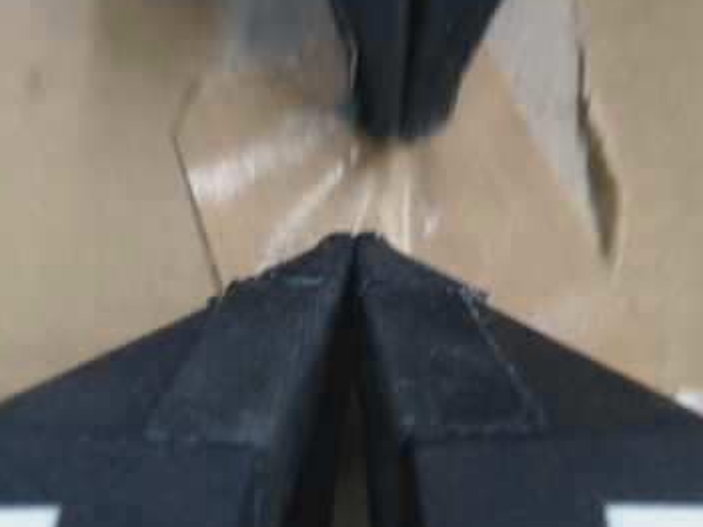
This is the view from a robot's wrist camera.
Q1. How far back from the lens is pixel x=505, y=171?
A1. approx. 190 mm

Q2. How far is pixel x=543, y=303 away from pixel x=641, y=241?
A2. approx. 17 mm

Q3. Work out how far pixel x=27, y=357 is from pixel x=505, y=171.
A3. approx. 75 mm

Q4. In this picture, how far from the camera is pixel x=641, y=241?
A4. approx. 185 mm

